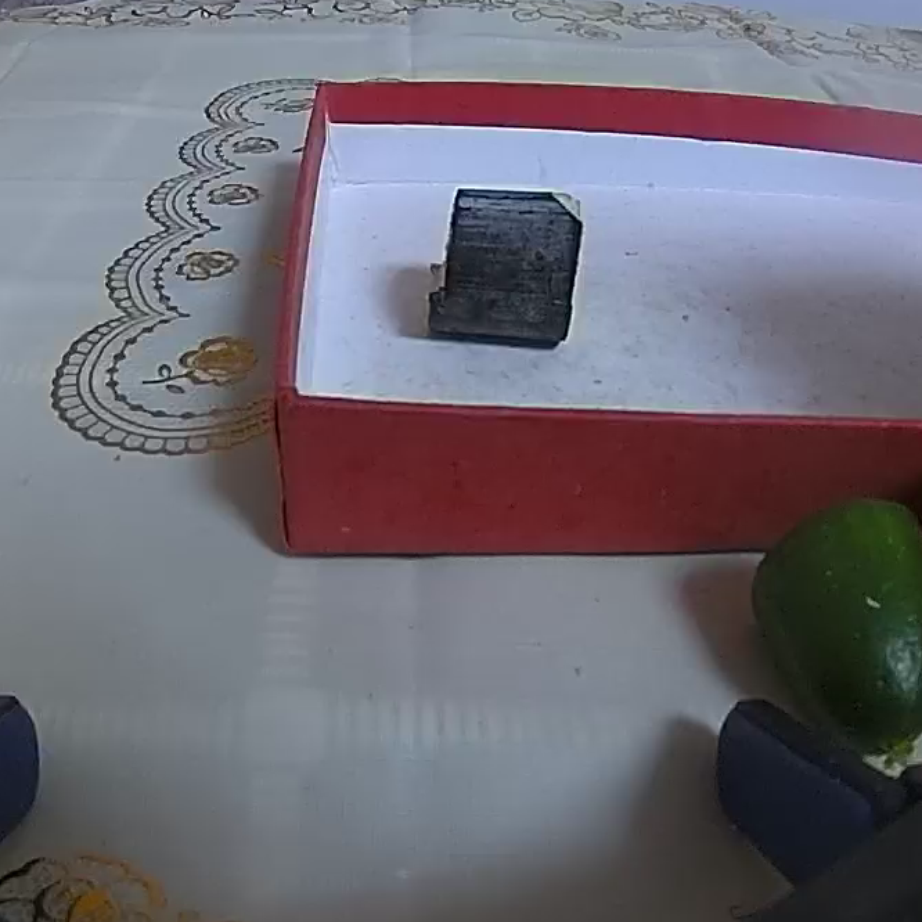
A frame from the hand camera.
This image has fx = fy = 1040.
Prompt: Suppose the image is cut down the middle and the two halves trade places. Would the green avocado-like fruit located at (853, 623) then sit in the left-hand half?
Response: yes

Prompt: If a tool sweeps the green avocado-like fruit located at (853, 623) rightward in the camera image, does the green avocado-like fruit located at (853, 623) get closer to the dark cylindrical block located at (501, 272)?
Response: no

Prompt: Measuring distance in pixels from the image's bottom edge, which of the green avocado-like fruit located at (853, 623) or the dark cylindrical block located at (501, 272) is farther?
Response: the dark cylindrical block

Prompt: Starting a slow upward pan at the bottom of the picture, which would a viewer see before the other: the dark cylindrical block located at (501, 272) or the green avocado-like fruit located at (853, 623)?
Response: the green avocado-like fruit

